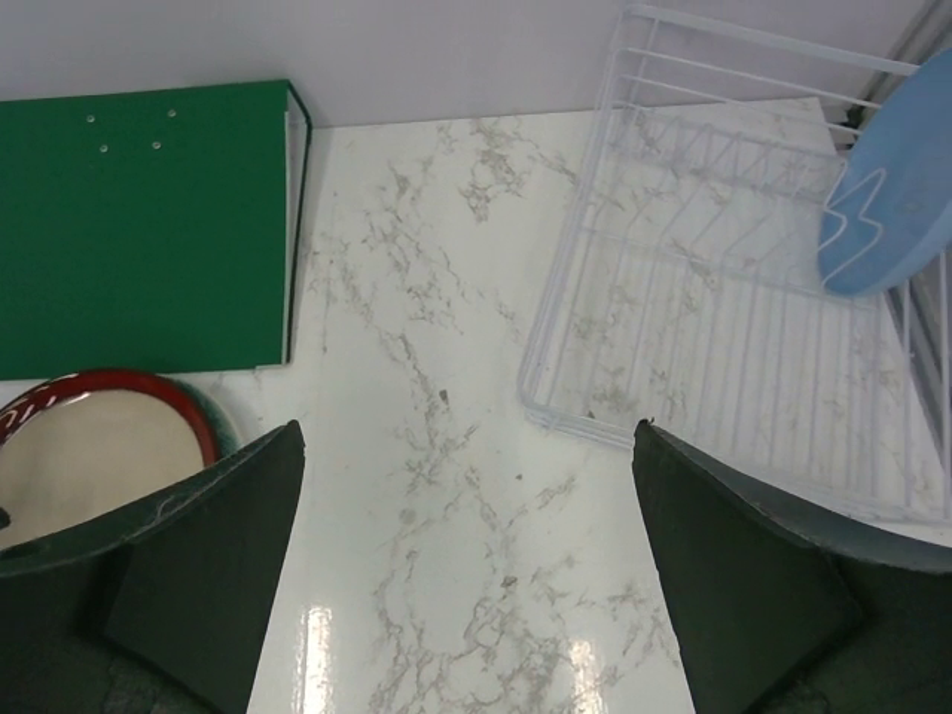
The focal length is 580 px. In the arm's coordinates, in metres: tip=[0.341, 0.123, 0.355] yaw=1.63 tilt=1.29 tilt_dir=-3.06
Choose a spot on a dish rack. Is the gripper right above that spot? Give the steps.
Dish rack: at (689, 316)
Where the gripper would land: (505, 561)
Offset right in the image ~ 0.174 m
Offset up in the image ~ 0.210 m
Image right, in the arm's axes = (cos(yaw), sin(yaw)) = (cos(1.63), sin(1.63)) = (-0.059, 0.998)
Image up, in the arm's axes = (-sin(yaw), cos(yaw)) = (-0.998, -0.059)
Move = offset right * image right + offset up * image up = 0.174 * (-0.059, 0.998) + 0.210 * (-0.998, -0.059) = (-0.220, 0.161) m
Target = tip + move = (0.341, 0.123) + (-0.220, 0.161) = (0.121, 0.284) m
Length of the move = sqrt((-0.220)**2 + 0.161**2) = 0.273 m
Lined up (within 0.02 m)? 0.273 >= 0.02, so no
